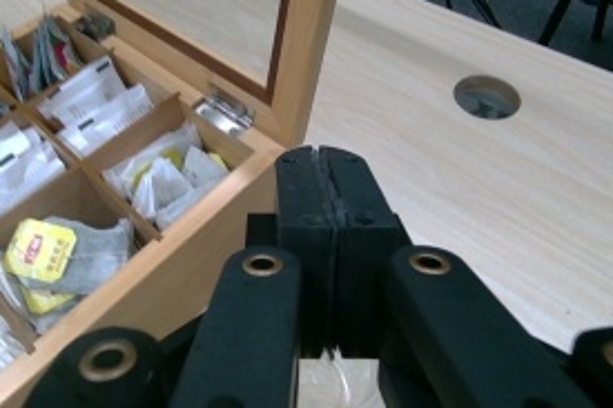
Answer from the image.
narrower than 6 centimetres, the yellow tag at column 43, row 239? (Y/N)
Y.
